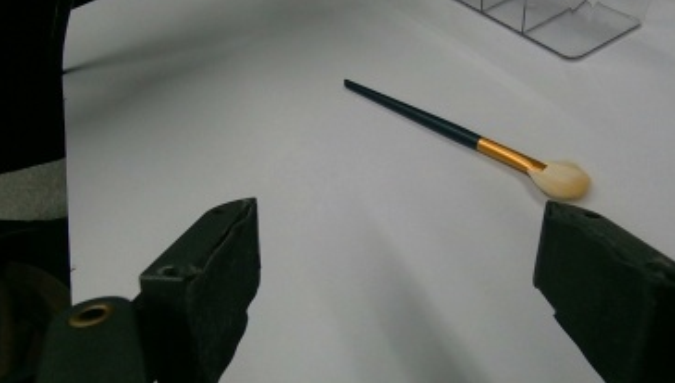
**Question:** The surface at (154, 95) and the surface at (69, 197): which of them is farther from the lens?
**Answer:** the surface at (154, 95)

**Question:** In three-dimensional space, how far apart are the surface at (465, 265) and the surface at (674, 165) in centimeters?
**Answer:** 10.8 cm

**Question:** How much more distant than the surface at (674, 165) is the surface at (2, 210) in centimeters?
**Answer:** 119.3 cm

